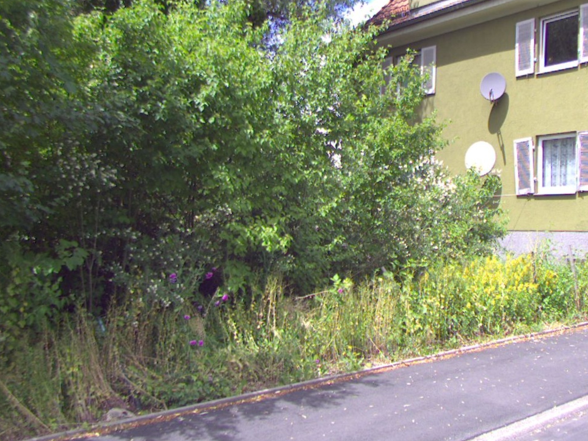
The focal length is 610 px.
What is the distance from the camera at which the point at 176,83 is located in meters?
6.47

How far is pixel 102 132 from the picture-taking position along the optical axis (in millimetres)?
5886

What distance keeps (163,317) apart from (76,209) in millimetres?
1393

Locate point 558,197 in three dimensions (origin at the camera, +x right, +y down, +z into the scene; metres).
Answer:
(6.03, -0.49, 13.76)

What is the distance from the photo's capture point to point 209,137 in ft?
20.7

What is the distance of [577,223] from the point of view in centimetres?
1345

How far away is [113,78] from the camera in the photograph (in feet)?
20.9

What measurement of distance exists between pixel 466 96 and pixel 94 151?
40.5ft

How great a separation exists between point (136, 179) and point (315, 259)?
7.13 feet

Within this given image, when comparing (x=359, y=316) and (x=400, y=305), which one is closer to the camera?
(x=359, y=316)

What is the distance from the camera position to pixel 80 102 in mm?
5292

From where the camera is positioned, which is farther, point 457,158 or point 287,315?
point 457,158

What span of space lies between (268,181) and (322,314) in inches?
66.2

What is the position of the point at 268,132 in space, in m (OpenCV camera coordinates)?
(-0.29, -0.95, 6.83)

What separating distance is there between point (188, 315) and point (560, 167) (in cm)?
1092

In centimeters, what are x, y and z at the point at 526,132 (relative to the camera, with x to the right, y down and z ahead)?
(554, -201, 1443)

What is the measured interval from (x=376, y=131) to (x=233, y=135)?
3191mm

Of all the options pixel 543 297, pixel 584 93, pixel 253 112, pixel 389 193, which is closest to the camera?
pixel 253 112

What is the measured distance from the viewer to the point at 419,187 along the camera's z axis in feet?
31.8

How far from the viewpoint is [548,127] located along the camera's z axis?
1403cm

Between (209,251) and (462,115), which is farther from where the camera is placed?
(462,115)

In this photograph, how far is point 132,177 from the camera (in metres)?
6.36

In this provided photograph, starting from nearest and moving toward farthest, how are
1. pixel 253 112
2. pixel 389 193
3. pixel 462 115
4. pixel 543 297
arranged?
1. pixel 253 112
2. pixel 389 193
3. pixel 543 297
4. pixel 462 115
